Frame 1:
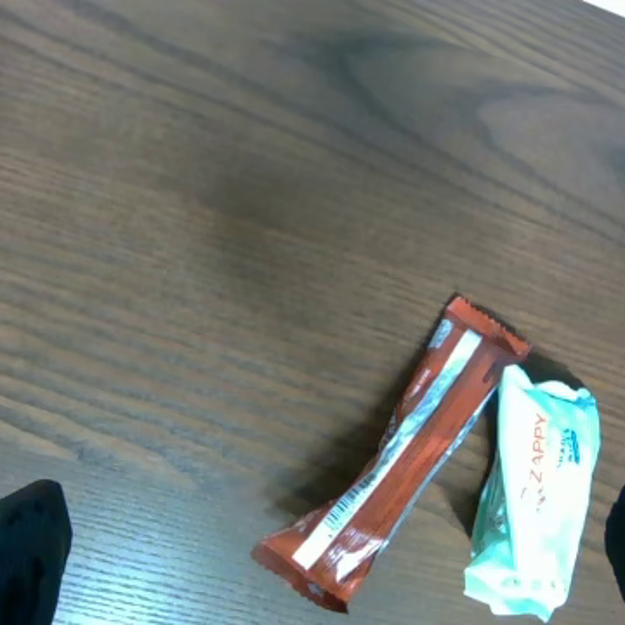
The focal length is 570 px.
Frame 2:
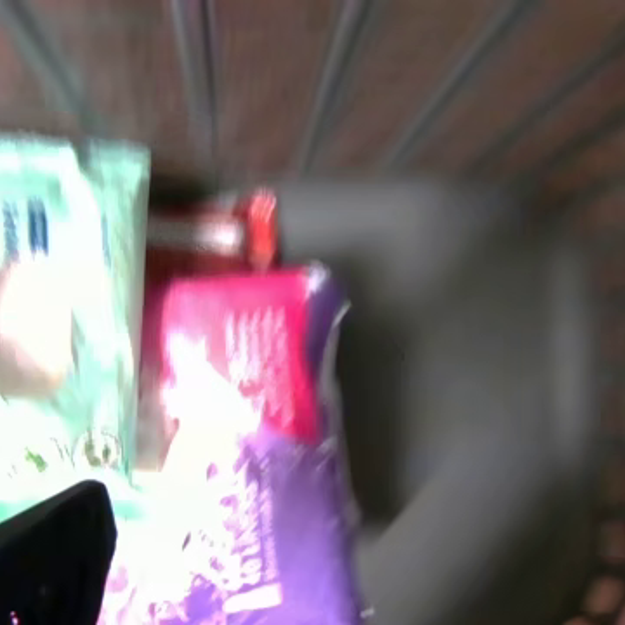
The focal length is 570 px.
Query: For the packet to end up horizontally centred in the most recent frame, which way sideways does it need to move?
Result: right
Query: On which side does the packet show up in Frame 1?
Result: right
